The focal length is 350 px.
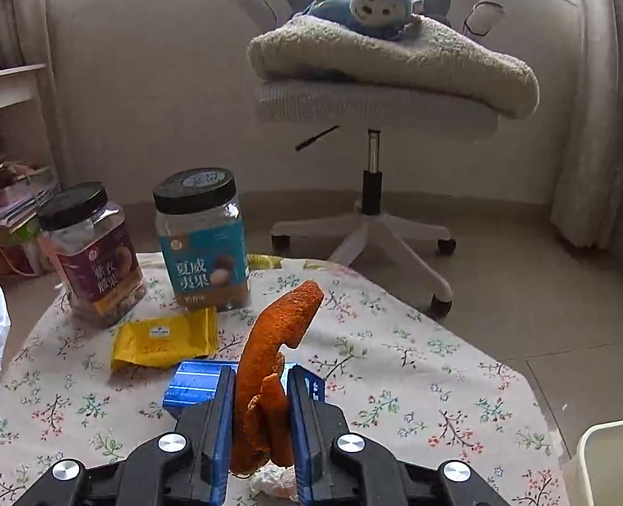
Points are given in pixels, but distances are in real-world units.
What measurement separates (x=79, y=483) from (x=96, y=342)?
0.372 metres

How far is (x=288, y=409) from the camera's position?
9.6cm

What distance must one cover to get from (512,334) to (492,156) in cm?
78.9

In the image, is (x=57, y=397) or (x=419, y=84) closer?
(x=57, y=397)

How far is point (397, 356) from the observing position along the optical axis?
0.344m

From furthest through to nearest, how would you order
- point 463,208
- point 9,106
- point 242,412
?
point 463,208 → point 9,106 → point 242,412

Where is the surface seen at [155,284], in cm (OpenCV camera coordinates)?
(-22.0, 4.1, 45.6)

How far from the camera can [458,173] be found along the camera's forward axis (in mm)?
1272

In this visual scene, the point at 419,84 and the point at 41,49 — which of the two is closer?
the point at 419,84

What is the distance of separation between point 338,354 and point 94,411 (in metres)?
0.261

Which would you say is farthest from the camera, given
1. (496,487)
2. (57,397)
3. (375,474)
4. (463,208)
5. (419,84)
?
(463,208)

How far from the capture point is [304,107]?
56.1 centimetres

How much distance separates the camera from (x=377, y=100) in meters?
0.549

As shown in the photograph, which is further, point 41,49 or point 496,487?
point 41,49

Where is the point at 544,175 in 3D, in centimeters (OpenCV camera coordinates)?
(103.1, -36.5, 125.2)

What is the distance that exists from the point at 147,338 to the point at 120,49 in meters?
1.137

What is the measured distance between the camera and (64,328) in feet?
1.215

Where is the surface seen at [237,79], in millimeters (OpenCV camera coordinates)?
(-232, -601, 1067)

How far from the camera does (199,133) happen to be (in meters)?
1.152

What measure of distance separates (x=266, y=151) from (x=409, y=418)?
3.571 ft

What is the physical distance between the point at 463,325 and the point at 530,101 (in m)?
0.533

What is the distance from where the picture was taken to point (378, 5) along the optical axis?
1.692 feet

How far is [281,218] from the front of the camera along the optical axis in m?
1.279
